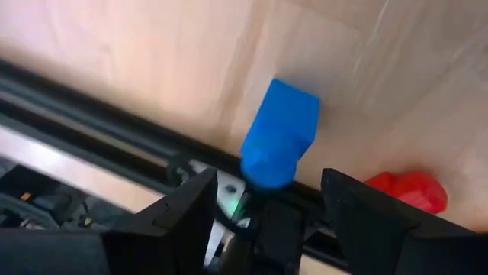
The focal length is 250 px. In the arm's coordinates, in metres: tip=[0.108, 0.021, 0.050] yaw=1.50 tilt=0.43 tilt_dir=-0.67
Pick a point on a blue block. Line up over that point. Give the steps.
Blue block: pixel (280, 137)
Going straight down, the gripper lands at: (287, 108)
Gap right in the image ≈ 0.001 m
Gap up in the image ≈ 0.015 m (measured in the arm's xy plane; from this camera angle, the point appears below the landing spot)
Image right, in the arm's axes = (cos(yaw), sin(yaw)) = (cos(1.50), sin(1.50)) = (0.071, 0.997)
Image up, in the arm's axes = (-sin(yaw), cos(yaw)) = (-0.997, 0.071)
Move = gap right × image right + gap up × image up = 0.001 × (0.071, 0.997) + 0.015 × (-0.997, 0.071) = (-0.015, 0.002) m
Target = tip + move = (0.108, 0.021) + (-0.015, 0.002) = (0.093, 0.023) m
Length of the move = √((-0.015)² + 0.002²) = 0.015 m
Lined up before moving (within 0.02 m)? 0.015 < 0.02, so yes
